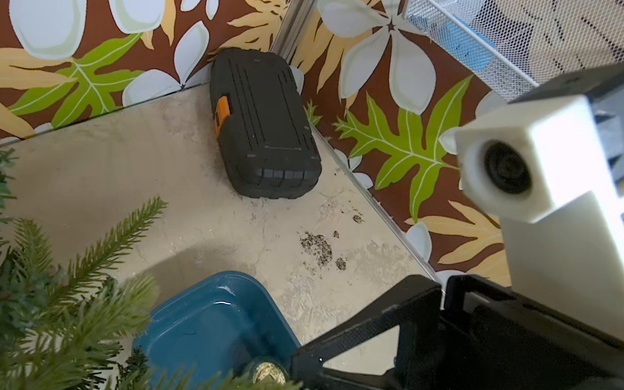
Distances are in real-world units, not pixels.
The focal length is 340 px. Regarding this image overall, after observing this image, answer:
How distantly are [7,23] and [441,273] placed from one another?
739 millimetres

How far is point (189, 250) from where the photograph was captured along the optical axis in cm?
43.5

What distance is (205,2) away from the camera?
0.503 m

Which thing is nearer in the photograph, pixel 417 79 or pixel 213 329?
pixel 213 329

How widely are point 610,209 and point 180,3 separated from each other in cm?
50.7

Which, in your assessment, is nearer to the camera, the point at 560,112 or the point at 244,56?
the point at 560,112

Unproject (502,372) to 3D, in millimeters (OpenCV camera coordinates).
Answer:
(74, 67, 147)

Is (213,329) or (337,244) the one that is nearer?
(213,329)

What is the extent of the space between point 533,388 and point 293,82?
1.795ft

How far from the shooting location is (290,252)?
0.513m

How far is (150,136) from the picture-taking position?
497 mm

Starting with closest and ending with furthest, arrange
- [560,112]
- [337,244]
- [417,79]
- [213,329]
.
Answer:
[560,112]
[213,329]
[337,244]
[417,79]

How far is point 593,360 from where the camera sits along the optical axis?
0.120 m

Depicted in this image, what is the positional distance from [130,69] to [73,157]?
148 millimetres

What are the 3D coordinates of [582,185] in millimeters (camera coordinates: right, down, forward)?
(78, -2, 120)

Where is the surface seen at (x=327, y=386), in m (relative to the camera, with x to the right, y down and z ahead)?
(0.007, 0.082, 0.154)

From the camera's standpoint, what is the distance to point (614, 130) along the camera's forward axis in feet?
0.399

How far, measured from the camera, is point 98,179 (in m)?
0.421

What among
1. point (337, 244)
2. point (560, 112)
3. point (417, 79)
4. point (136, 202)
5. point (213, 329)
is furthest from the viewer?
point (417, 79)

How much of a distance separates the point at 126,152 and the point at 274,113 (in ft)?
0.753

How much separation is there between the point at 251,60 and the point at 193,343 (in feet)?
1.418

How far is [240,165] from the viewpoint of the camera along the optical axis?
0.487 m

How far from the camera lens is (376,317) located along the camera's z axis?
15.7 centimetres
